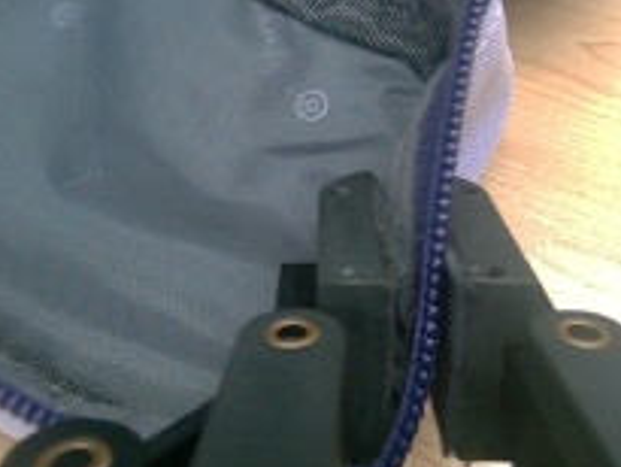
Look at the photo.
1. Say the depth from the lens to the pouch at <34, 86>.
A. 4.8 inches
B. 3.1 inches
A
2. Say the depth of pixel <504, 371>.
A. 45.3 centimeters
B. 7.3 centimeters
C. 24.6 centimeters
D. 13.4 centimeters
B
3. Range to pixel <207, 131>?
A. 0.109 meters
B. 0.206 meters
A
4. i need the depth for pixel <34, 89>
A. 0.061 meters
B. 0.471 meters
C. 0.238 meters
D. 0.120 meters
D
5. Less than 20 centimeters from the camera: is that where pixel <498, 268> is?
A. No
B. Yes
B
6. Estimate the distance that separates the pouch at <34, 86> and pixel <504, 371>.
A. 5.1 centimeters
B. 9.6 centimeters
B
